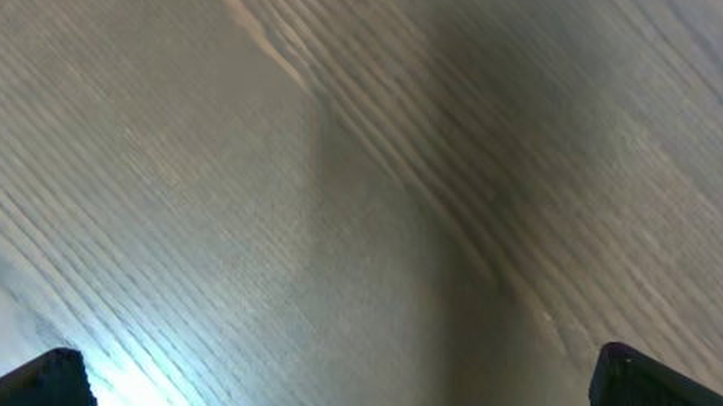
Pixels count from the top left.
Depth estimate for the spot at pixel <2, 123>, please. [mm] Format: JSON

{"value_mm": 279}

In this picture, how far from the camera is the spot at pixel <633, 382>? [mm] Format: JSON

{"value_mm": 89}

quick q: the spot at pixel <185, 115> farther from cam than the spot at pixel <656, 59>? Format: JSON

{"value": false}

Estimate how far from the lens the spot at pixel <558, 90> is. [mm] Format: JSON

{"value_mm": 342}

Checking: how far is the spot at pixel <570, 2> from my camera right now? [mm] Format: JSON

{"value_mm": 350}

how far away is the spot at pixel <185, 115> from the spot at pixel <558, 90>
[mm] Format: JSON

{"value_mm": 230}

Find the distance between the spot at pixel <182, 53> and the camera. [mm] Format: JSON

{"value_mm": 301}

